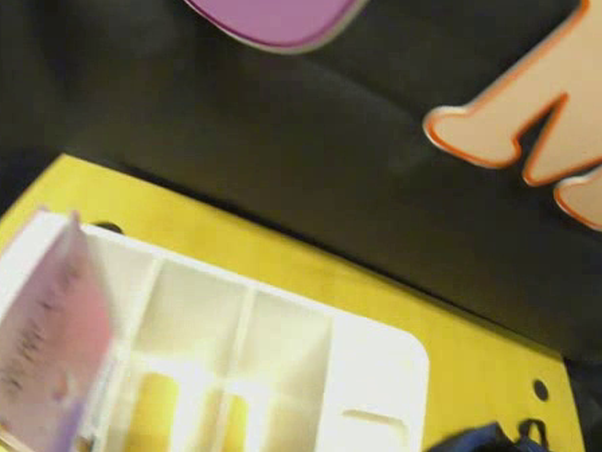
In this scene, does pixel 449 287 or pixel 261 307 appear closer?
pixel 261 307

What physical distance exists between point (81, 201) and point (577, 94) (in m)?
0.64

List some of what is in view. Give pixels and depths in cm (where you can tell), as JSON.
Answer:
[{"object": "pink book", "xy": [36, 355]}, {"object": "white bookshelf", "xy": [257, 400], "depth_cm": 47.6}]

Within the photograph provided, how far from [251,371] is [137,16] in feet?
1.50

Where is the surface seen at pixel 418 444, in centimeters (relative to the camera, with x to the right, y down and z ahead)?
(11.3, 23.3, 35.0)

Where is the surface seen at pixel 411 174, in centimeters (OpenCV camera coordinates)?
(12.8, -7.3, 49.2)

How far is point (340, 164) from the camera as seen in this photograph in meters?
0.50

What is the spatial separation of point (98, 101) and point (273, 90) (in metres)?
0.21

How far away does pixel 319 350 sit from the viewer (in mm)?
397

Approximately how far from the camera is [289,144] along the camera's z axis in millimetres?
491

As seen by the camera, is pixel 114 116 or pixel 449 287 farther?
pixel 449 287

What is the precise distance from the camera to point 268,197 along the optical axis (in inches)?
22.30

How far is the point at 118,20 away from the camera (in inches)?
14.87

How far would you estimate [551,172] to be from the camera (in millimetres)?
441

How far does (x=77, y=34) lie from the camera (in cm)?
38.5

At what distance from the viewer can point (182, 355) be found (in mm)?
447

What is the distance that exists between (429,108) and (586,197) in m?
0.24
